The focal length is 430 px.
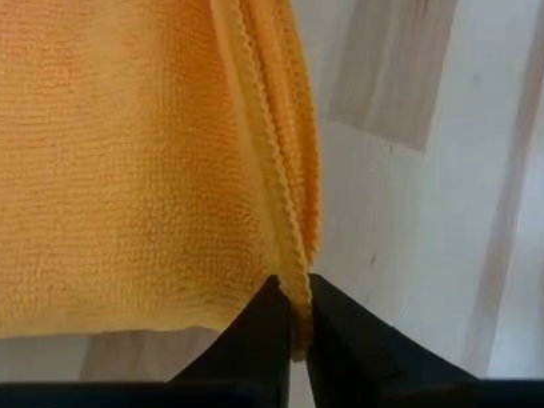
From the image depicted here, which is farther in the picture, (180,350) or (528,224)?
(528,224)

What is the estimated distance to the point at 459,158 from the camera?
147 millimetres

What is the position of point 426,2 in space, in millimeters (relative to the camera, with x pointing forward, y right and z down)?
(145, 50, -66)

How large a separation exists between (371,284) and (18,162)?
0.352 ft

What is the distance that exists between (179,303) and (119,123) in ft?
0.167

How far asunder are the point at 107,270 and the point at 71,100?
0.047m

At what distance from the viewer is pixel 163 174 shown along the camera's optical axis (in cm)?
11.5

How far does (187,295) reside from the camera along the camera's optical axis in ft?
0.373

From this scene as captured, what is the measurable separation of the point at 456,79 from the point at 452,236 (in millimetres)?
52

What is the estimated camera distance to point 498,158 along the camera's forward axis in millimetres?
151

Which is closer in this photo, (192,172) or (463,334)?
(192,172)

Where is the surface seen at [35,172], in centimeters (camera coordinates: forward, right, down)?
(11.0, -6.2, -0.8)

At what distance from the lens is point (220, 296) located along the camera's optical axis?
0.378 feet

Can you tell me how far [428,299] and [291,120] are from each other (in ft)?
0.247

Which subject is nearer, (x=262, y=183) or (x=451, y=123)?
(x=262, y=183)

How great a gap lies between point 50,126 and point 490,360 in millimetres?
156

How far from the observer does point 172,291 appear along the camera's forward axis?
113 mm

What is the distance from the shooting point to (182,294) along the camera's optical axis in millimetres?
114

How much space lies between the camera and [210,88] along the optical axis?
0.121m

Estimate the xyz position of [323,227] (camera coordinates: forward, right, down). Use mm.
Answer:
(134, 16, 7)

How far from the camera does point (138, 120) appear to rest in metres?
0.116
